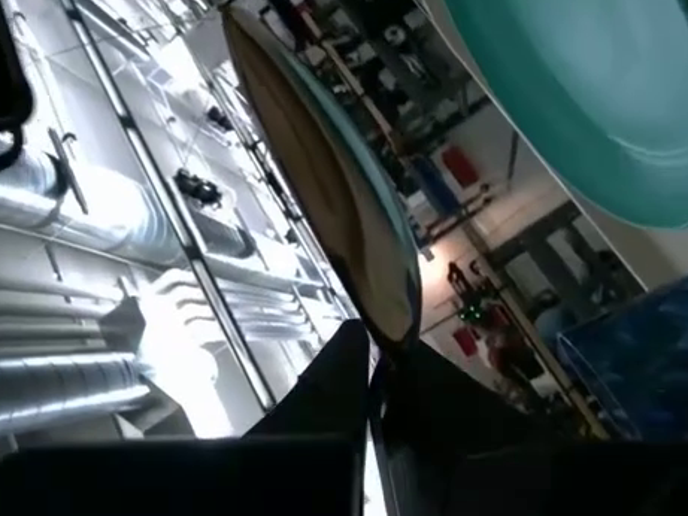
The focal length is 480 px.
<question>Distance of point (464, 258) from the lens? Use feet. A rough figure will do. Digits only.</question>
<answer>12</answer>
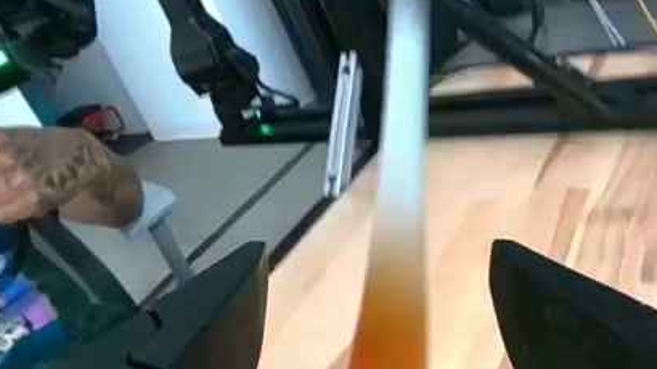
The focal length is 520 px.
<question>Distance of point (344, 85) from the lens? Use feet. A rough figure will do. Digits only.</question>
<answer>2</answer>
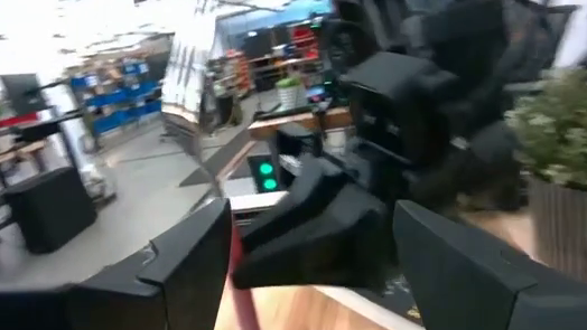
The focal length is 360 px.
<question>Distance of point (113, 86) from the lens? Use feet. A rough figure will do. Digits only.</question>
<answer>17</answer>
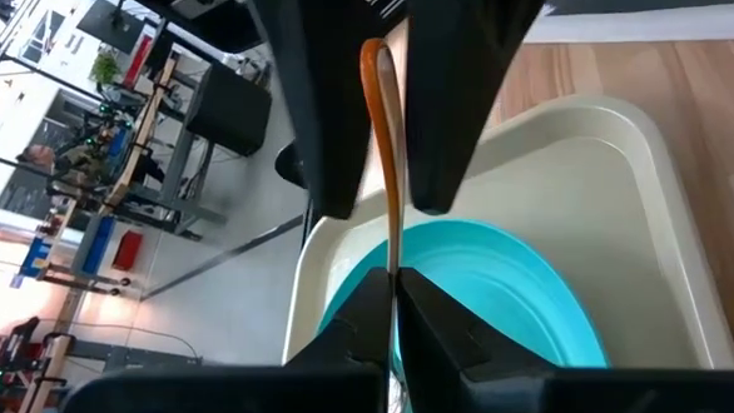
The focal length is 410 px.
<question>Distance of point (108, 303) from the lens? Use feet. A rough figure will do. Digits only.</question>
<answer>13</answer>
